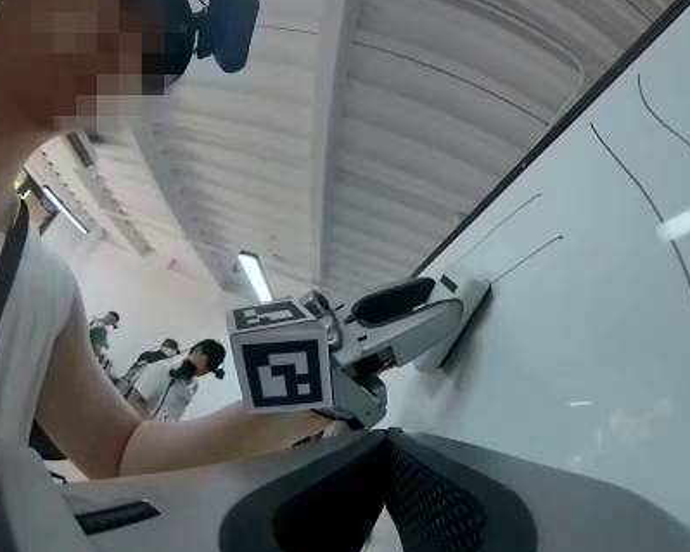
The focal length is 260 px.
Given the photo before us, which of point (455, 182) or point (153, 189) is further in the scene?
point (153, 189)

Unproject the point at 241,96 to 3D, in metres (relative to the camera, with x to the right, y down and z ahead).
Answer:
(-0.790, -1.313, 1.695)

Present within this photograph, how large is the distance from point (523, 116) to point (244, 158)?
7.097 feet

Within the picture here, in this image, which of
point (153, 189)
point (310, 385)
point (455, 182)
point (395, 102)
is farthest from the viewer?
point (153, 189)

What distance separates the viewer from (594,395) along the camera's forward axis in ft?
0.339

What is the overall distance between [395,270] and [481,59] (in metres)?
2.147

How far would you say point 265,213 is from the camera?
109.17 inches

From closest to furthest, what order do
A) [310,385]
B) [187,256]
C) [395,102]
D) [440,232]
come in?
[310,385], [395,102], [440,232], [187,256]

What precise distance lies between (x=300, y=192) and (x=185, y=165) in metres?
1.332

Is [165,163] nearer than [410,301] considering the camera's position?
No

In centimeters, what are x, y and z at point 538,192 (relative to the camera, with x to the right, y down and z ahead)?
(20.8, -9.5, 23.3)

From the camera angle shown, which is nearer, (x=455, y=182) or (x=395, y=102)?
(x=395, y=102)

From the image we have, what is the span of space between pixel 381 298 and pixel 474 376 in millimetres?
129

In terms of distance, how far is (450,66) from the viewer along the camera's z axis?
1.136 m

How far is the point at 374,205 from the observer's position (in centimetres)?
218.1

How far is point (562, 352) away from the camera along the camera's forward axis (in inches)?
5.51

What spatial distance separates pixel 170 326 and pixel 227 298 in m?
1.117

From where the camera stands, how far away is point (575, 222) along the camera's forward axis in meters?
0.169

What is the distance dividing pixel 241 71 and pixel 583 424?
7.369 feet

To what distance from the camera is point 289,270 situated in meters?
3.640

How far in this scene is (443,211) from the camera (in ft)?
6.517

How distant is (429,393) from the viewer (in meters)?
0.304

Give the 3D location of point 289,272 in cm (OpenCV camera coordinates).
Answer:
(-77.9, -5.1, 368.5)
